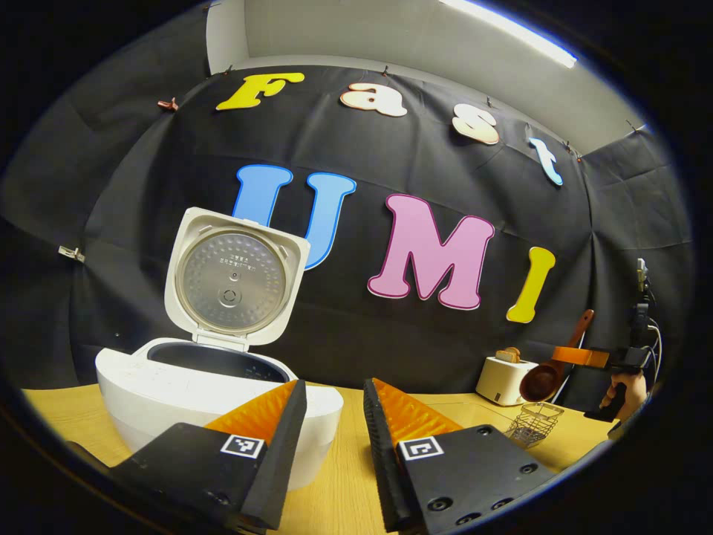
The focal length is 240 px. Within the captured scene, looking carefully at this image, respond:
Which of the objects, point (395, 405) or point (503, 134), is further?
point (503, 134)

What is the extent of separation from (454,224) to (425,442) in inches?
25.75

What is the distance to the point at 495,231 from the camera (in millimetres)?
643

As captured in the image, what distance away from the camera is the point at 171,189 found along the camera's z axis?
1.808 ft

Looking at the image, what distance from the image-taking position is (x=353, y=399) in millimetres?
545

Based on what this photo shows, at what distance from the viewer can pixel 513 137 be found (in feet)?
2.18

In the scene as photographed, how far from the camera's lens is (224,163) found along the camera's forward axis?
571 mm

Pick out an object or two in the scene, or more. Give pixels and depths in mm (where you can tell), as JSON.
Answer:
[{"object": "rice cooker", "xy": [212, 386], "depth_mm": 126}, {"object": "bench", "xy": [345, 481]}, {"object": "chopstick holder", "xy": [532, 423]}]

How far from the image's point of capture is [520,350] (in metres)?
0.66

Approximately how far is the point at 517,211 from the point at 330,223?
61.6 centimetres

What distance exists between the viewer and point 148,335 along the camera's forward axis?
19.66 inches

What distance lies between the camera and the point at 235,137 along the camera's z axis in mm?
582

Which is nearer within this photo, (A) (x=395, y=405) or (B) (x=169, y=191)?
(A) (x=395, y=405)

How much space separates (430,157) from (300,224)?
0.45 m

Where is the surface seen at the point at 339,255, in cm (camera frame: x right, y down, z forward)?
(-4.2, -3.3, 59.9)

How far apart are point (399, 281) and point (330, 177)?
1.192 feet

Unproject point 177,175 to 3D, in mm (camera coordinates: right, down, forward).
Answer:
(-573, -347, 554)

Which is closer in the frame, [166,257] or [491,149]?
[166,257]
